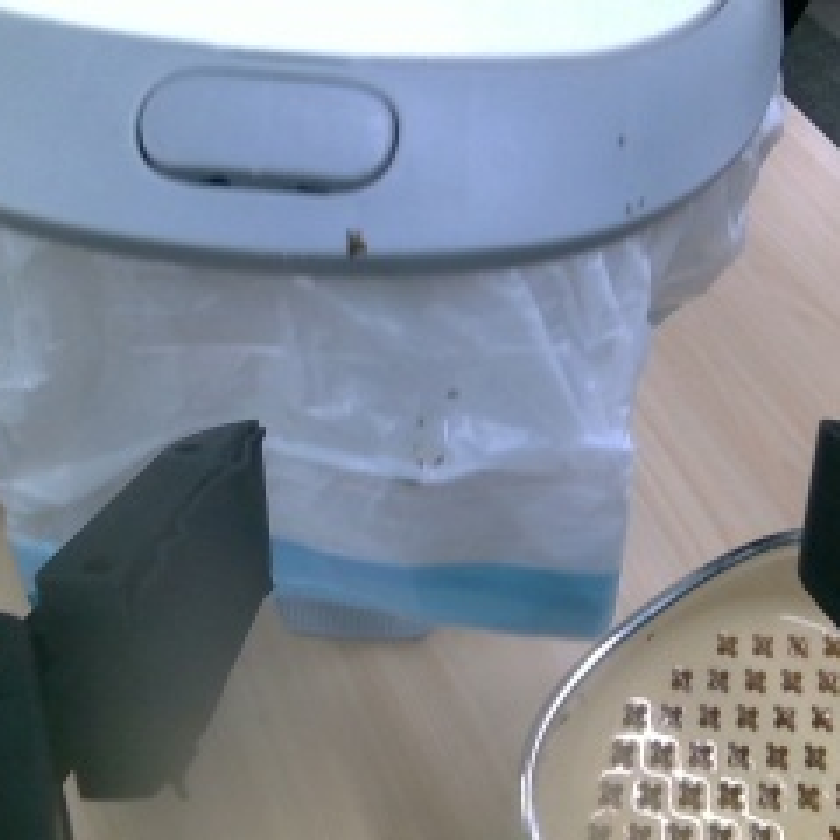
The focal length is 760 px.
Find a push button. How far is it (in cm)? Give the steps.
Pixel: (267, 124)
Endpoints: (138, 120), (392, 141)
Apparent span = sqrt((392 - 138)^2 + (141 - 120)^2) = 255 px
Actual span: about 4.1 cm
Depth = focal length * actual span / apparent span = 760 * 4.1 / 255 = 12.2 cm
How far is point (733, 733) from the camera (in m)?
0.222
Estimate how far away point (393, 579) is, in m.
0.166
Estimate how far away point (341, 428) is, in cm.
14.5
